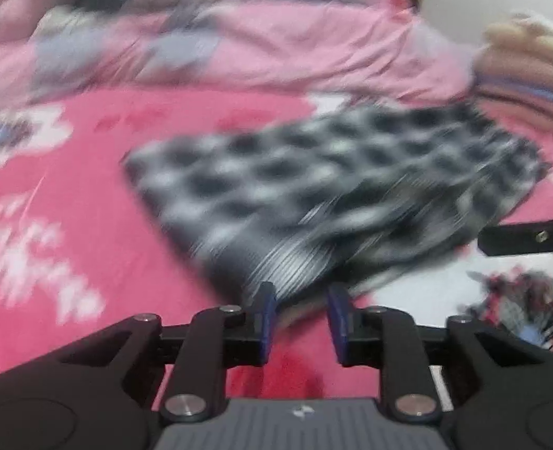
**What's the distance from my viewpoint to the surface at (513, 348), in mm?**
77mm

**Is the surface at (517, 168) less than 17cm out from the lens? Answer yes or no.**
no

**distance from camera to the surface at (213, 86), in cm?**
70cm

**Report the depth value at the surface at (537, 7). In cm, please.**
136cm

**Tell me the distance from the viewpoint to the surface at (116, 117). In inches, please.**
21in

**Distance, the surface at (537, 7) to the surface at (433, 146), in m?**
1.68m

